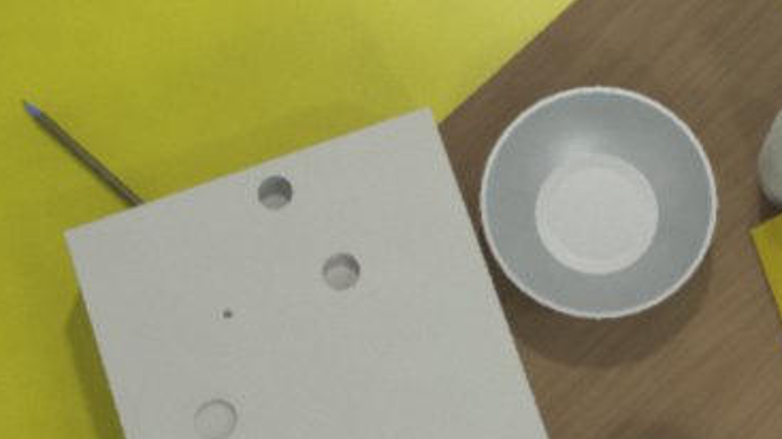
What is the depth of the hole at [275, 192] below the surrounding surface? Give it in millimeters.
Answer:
~14 mm
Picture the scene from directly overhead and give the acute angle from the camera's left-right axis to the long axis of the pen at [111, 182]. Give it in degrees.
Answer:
~42°
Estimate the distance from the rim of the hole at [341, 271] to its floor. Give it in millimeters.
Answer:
~10 mm
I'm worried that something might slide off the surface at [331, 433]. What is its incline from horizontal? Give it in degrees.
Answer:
~0°
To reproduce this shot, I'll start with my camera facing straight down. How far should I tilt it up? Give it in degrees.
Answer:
~13°
